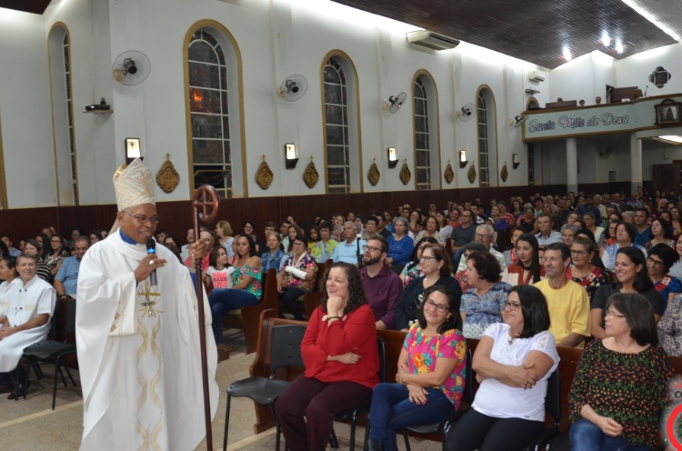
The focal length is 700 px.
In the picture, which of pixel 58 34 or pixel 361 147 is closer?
pixel 58 34

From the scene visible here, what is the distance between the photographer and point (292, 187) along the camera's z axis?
13.6 metres

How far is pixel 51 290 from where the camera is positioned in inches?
237

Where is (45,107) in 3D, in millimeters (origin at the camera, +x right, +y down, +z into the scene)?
(-4931, -1969, 11834)

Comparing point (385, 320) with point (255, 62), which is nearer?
point (385, 320)

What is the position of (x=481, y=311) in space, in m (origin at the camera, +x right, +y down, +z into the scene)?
(0.91, 0.55, 4.46)

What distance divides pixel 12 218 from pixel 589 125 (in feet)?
50.5

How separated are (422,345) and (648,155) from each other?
2341 centimetres

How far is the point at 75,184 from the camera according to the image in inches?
471

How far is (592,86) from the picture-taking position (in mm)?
22686

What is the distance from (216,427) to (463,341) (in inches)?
82.2

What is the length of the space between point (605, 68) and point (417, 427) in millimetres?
22493

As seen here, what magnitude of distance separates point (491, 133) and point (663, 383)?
714 inches

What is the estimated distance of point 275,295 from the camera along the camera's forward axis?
23.5 ft

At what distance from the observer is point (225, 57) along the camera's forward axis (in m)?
12.7

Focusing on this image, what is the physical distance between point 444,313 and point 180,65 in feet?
30.2

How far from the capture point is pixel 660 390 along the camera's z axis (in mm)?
3025

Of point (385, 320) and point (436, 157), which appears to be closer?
point (385, 320)

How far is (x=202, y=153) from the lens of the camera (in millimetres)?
12380

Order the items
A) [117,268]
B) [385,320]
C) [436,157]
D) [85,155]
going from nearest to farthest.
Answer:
[117,268] < [385,320] < [85,155] < [436,157]

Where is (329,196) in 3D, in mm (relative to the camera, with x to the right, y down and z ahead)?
(-230, -590, 14365)

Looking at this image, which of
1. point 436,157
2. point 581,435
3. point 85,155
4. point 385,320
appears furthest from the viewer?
point 436,157

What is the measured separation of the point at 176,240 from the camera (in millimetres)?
9672
